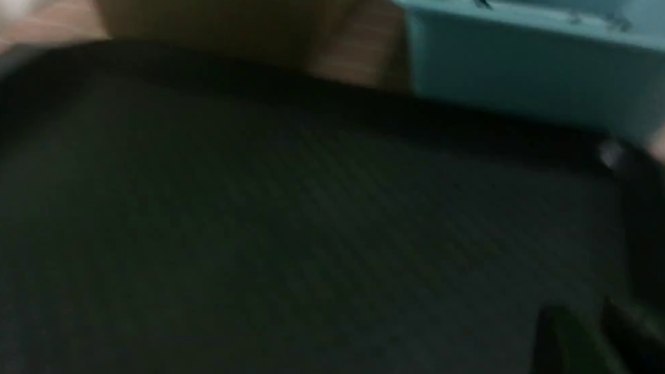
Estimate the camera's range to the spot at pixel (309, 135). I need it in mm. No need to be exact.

roughly 409 mm

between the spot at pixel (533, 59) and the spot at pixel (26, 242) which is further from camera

the spot at pixel (533, 59)

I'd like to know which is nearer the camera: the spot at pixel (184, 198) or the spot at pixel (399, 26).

the spot at pixel (184, 198)

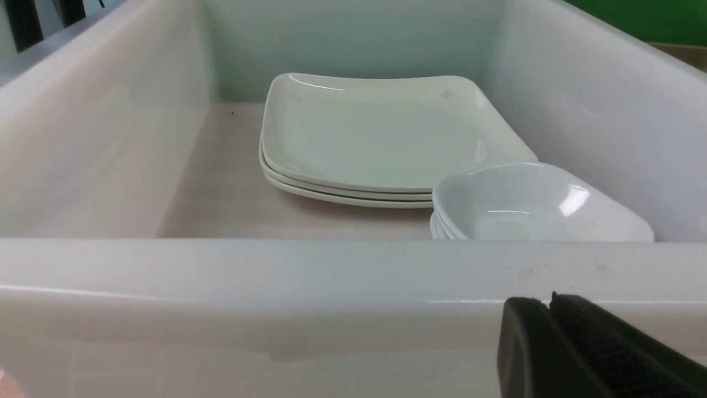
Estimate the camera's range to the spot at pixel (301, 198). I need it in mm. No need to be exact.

roughly 424 mm

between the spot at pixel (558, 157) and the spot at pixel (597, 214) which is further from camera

the spot at pixel (558, 157)

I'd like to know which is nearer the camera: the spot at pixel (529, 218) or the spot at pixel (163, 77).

the spot at pixel (529, 218)

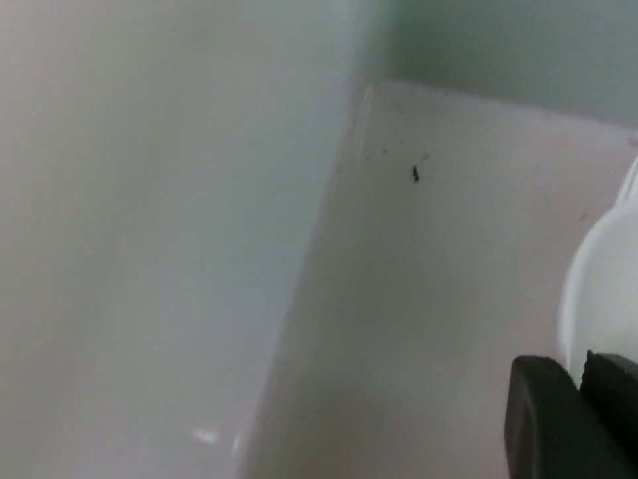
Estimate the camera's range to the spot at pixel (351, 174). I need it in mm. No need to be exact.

roughly 196 mm

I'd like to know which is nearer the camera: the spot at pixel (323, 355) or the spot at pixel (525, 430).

the spot at pixel (525, 430)

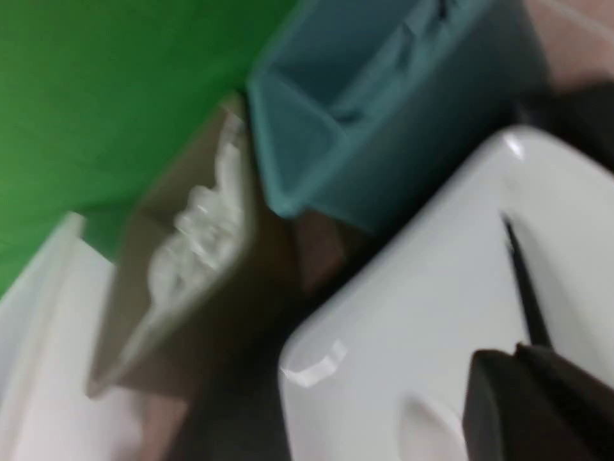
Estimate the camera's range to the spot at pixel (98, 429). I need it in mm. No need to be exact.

roughly 522 mm

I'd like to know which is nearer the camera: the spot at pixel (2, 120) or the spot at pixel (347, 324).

the spot at pixel (347, 324)

